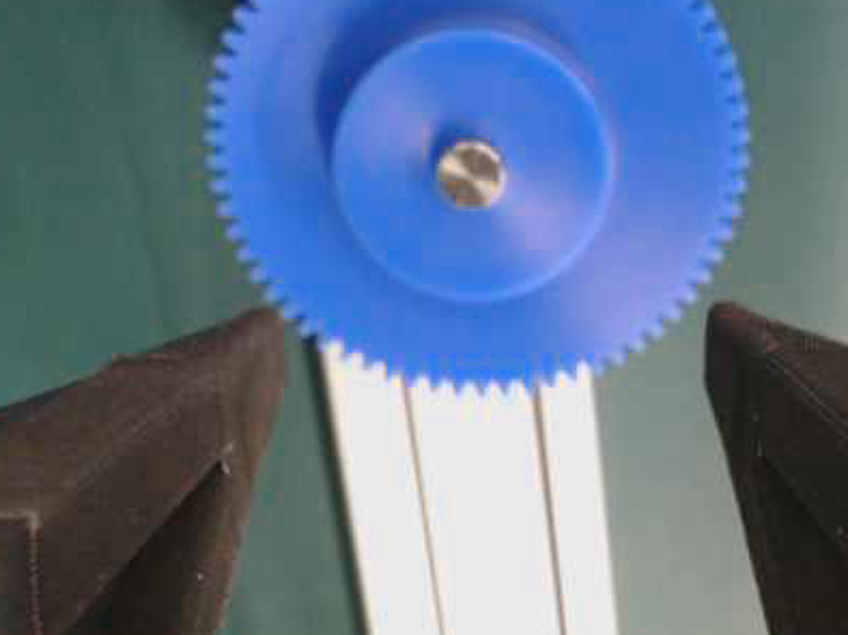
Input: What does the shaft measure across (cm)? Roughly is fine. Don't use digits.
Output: One centimetre.
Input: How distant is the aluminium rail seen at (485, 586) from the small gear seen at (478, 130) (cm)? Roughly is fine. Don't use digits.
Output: Nineteen centimetres.
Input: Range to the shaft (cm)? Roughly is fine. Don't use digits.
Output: Twenty-one centimetres.
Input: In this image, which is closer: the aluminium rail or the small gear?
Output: The small gear.
